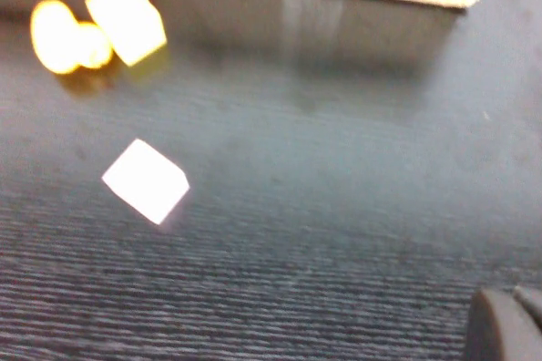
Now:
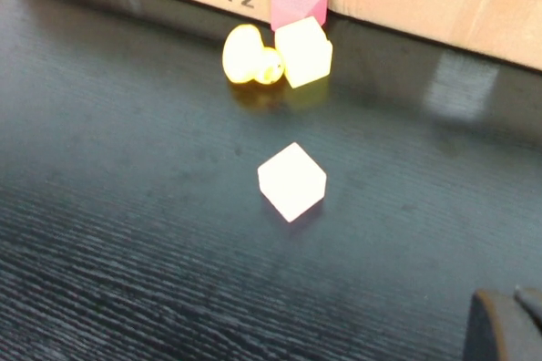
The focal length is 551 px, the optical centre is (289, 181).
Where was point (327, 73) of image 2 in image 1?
[163, 41]
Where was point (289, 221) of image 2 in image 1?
[157, 222]
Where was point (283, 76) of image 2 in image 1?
[114, 54]
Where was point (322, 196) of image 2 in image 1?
[187, 188]
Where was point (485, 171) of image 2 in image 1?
[347, 122]
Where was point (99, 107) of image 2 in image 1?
out of view
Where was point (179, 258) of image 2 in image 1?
[42, 294]
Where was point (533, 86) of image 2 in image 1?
[380, 16]
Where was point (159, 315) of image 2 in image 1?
[37, 359]
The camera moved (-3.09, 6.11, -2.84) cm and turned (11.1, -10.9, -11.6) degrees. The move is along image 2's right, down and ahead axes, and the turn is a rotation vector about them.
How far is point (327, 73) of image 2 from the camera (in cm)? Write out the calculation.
Same point in image 1: (163, 41)
Lens distortion: small
Without the rotation = (163, 41) rotated by (-11.1, 10.9, 11.6) degrees = (290, 141)
Shift in y = 141 − 73 = 68 px
Pixels from centre = 141 − 181 = -40 px
Depth = (focal length × move down − pixels from centre × move ahead) ÷ shift = (551 × 6.11 − (-40) × (-2.84)) ÷ 68 = (3366.61 − 113.6) ÷ 68 = 3253.01 ÷ 68 = 47.8 cm
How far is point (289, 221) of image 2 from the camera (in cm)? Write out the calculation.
Same point in image 1: (157, 222)
Lens distortion: small
Without the rotation = (157, 222) rotated by (-11.1, 10.9, 11.6) degrees = (245, 312)
Shift in y = 312 − 221 = 91 px
Pixels from centre = 312 − 181 = 131 px
Depth = (focal length × move down − pixels from centre × move ahead) ÷ shift = (551 × 6.11 − 131 × (-2.84)) ÷ 91 = (3366.61 − (-372.04)) ÷ 91 = 3738.65 ÷ 91 = 41.1 cm
